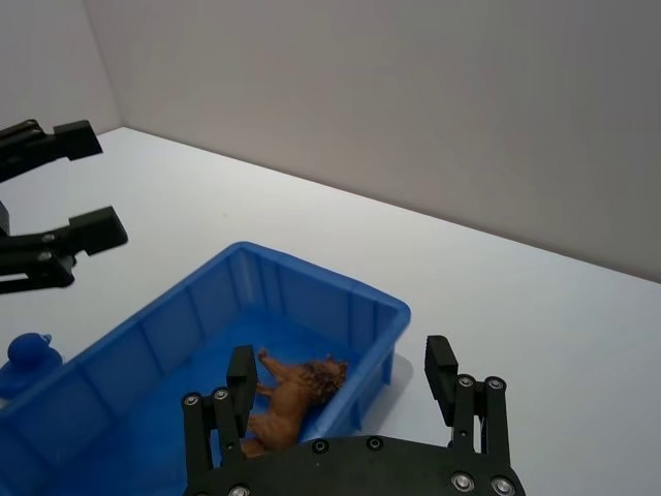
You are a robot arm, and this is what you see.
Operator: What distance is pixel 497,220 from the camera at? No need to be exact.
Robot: 0.49 metres
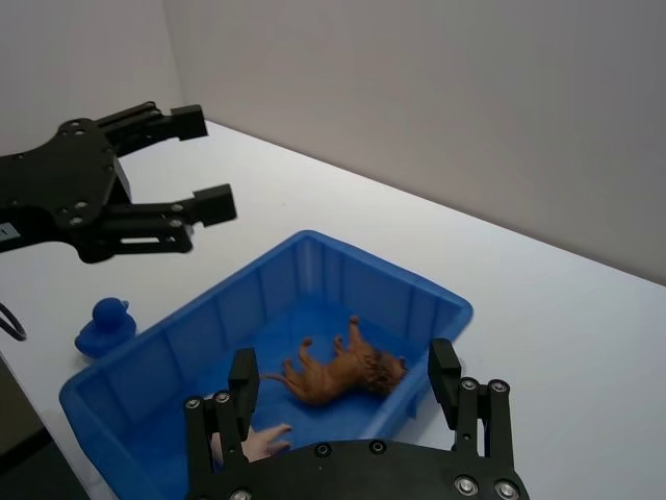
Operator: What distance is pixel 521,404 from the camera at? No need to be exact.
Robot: 0.32 metres
